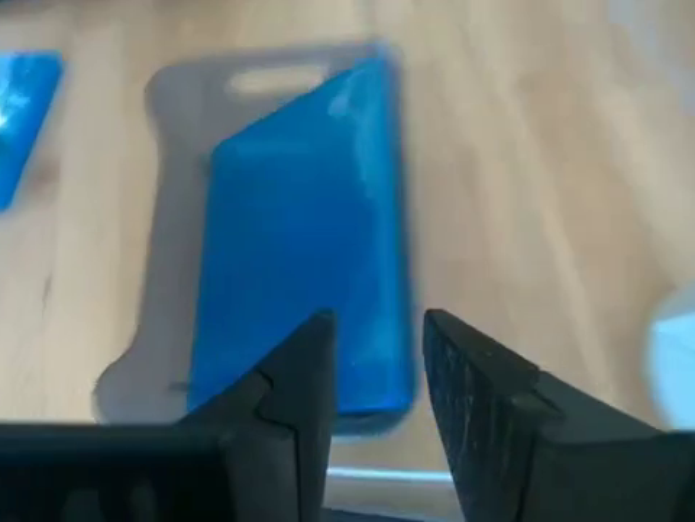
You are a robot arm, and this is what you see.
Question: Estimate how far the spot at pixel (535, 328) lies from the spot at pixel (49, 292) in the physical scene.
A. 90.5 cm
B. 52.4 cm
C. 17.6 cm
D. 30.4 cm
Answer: D. 30.4 cm

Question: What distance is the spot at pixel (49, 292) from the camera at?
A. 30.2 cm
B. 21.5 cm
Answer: A. 30.2 cm

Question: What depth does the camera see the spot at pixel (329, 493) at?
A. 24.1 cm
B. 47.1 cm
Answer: A. 24.1 cm

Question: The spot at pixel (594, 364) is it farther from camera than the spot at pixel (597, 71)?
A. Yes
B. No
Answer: B. No

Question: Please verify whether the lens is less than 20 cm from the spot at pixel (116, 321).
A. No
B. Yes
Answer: A. No

